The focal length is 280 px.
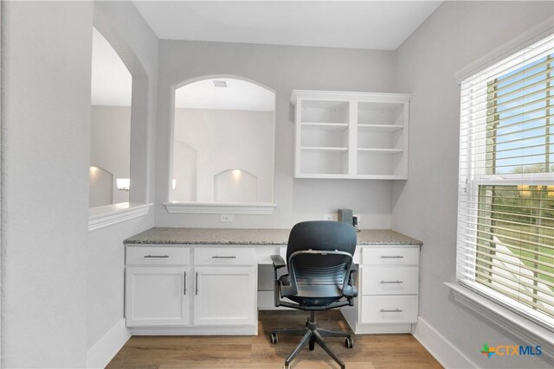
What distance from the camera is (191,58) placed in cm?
275

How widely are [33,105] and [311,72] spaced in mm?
2624

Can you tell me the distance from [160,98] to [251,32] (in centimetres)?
107

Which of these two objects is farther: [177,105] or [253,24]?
[177,105]

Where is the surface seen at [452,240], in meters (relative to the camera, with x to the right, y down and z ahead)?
(1.22, 0.39, 1.94)

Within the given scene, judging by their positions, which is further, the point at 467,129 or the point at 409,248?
the point at 409,248

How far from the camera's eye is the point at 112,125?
18.6ft

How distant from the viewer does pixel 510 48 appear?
149 cm

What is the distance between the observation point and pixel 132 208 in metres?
2.20

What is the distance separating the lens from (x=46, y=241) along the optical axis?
0.56 m

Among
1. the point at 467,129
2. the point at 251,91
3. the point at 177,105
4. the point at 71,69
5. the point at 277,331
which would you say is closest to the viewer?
the point at 71,69

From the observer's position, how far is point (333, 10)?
225 cm

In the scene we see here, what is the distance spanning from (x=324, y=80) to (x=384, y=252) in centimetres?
174

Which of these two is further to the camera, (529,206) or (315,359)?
(315,359)

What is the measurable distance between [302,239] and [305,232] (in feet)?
0.18

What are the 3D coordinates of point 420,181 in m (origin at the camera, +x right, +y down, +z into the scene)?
(1.21, -0.02, 2.36)

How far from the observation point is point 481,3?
173 centimetres

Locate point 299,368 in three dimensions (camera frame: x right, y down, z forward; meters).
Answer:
(0.15, 1.27, 1.93)

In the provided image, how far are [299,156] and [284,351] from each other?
161cm

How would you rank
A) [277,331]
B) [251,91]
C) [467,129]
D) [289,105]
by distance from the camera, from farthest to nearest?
[251,91]
[289,105]
[277,331]
[467,129]

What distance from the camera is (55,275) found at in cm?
58

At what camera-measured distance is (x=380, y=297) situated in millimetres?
2277

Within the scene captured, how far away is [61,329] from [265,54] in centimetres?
274
